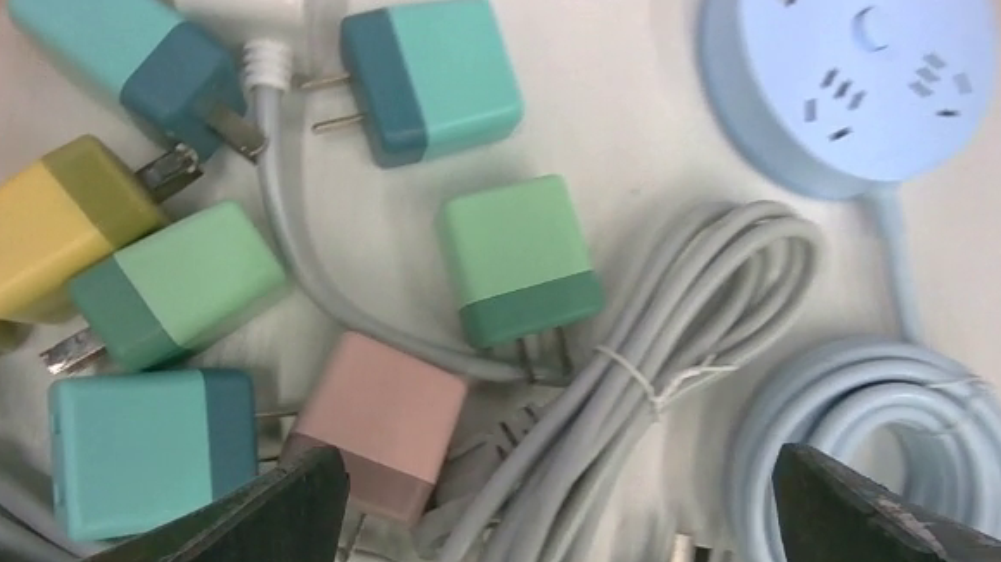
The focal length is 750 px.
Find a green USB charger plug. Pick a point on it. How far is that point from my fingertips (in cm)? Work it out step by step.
Where the fingertips would meet: at (559, 461), depth ≈ 14.9 cm
Green USB charger plug: at (421, 50), depth ≈ 21.5 cm
Forward = object depth - fingertip depth = 21.5 - 14.9 = 6.6 cm
Right of the fingertips ≈ -4.1 cm
Down from the fingertips ≈ -11.1 cm
Total distance = √(forward² + right² + down²) = √(6.6² + (-4.1)² + (-11.1)²) = 13.5 cm
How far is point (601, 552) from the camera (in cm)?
25.6
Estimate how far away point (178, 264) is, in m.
0.183
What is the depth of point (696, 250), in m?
0.237
